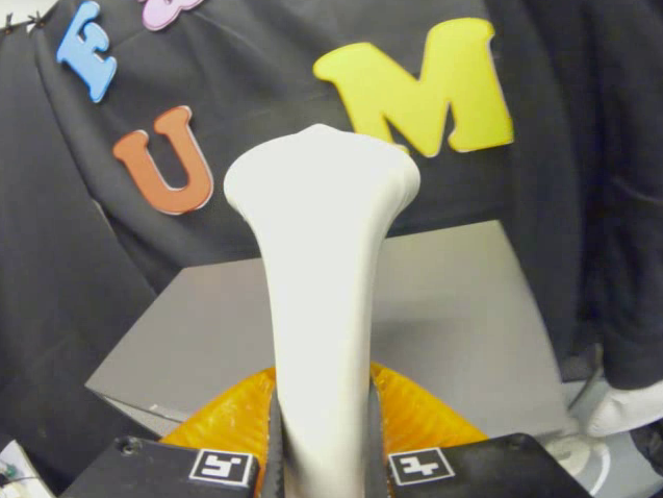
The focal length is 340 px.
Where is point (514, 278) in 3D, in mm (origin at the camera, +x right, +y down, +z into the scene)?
(186, 37, 304)

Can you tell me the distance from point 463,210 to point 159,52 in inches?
31.42

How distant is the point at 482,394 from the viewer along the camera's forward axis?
209mm

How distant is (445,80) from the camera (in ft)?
1.659

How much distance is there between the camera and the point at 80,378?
0.674 meters

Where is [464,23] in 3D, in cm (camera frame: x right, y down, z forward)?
(24.0, -45.4, 42.5)

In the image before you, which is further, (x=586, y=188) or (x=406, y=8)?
(x=406, y=8)

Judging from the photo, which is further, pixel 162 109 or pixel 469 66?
pixel 162 109

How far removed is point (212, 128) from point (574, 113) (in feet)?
2.250

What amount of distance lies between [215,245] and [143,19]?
70.6 cm

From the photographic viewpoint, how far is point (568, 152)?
0.190 meters

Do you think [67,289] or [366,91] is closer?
[366,91]

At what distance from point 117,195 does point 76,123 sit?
280mm

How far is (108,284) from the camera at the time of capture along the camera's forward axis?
0.822m

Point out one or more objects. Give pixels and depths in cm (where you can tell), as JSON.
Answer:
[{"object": "dark garment", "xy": [643, 164]}, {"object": "grey table", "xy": [466, 321], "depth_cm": 28.1}, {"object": "garment steamer", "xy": [321, 289]}]

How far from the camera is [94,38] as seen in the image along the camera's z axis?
0.510 m

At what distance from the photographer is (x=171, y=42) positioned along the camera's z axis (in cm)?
53.8

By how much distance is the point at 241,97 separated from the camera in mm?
615
